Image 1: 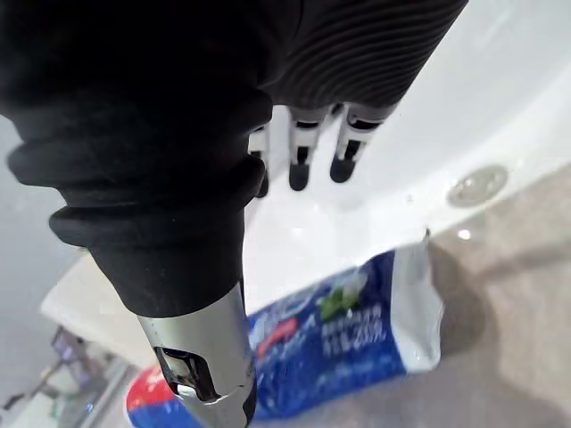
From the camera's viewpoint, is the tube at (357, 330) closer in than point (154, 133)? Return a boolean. false
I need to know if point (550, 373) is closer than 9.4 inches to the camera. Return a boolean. true
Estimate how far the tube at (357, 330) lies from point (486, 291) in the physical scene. 3.5 inches
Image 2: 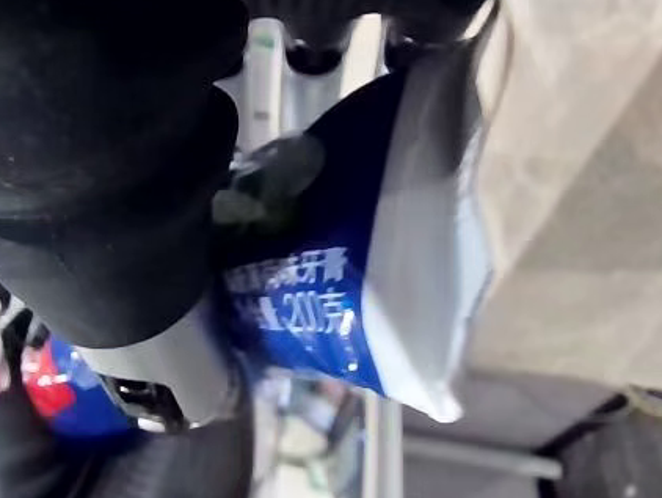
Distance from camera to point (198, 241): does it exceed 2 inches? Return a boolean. true
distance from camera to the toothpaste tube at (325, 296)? 3.7 inches
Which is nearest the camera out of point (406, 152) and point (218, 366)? point (406, 152)
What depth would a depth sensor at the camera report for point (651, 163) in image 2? 6.0 inches
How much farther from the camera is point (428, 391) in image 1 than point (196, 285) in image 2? 2.7 inches
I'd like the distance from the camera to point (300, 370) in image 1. 5.9 inches
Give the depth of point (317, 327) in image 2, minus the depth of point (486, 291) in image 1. -2.8 inches
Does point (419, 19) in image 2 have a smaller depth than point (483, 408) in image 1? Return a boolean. true
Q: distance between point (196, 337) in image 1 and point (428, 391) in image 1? 5.8 inches
